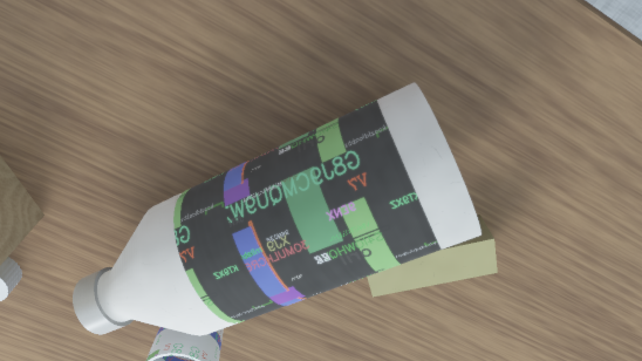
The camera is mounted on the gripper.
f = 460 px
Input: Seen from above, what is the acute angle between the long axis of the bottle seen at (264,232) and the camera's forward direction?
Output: 68 deg
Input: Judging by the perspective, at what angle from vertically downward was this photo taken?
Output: 29 deg
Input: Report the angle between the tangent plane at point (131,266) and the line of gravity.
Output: 35 deg
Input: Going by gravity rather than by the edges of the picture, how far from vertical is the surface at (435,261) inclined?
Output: 90 deg
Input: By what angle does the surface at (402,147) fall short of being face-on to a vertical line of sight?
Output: 46 deg
